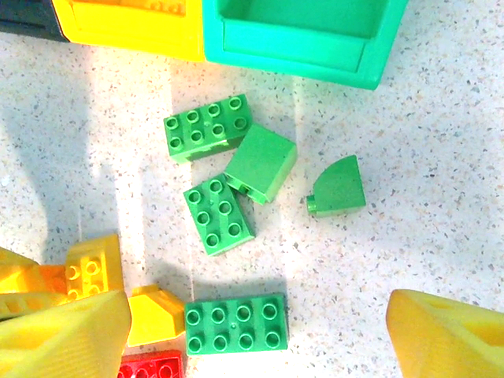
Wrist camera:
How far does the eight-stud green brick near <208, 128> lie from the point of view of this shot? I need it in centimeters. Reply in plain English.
The eight-stud green brick near <208, 128> is at a depth of 22.0 cm.

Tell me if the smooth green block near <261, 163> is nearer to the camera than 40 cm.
Yes

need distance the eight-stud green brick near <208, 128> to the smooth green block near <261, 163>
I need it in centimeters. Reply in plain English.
The segment joining the eight-stud green brick near <208, 128> and the smooth green block near <261, 163> has a length of 5.2 cm.

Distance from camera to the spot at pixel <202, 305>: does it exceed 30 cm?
No

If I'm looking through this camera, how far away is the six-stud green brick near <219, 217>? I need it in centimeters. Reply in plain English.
From where the picture was taken, the six-stud green brick near <219, 217> is about 20.5 cm away.

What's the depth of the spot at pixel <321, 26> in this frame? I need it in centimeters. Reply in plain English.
The spot at pixel <321, 26> is at a depth of 23.8 cm.

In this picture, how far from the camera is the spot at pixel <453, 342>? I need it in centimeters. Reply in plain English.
The estimated depth of the spot at pixel <453, 342> from the camera is 6.4 cm.

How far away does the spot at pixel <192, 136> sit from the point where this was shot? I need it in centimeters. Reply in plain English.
From where the picture was taken, the spot at pixel <192, 136> is about 21.7 cm away.

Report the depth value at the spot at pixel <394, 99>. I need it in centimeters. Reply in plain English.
The photo places the spot at pixel <394, 99> at a depth of 22.0 cm.

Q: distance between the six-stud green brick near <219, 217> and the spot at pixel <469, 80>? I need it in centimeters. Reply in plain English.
The segment joining the six-stud green brick near <219, 217> and the spot at pixel <469, 80> has a length of 19.8 cm.

